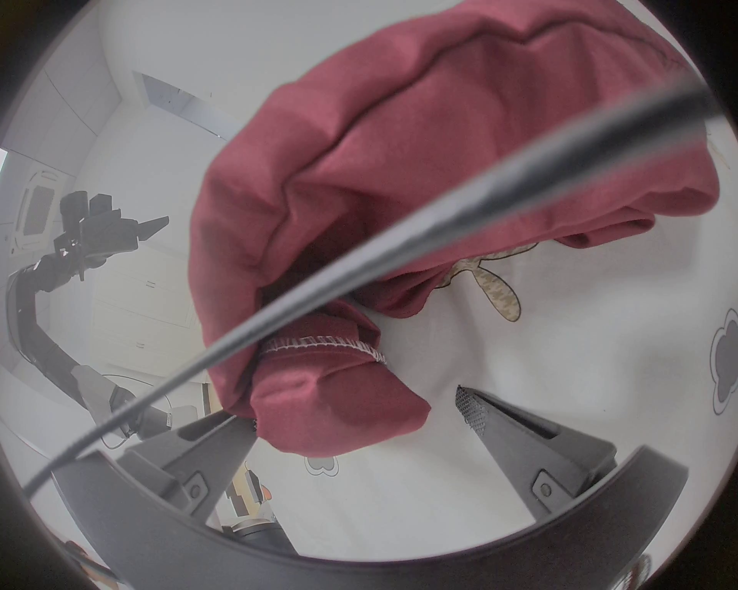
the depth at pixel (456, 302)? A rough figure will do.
About 11 cm

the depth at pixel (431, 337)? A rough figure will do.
About 11 cm

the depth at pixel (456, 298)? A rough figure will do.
About 11 cm

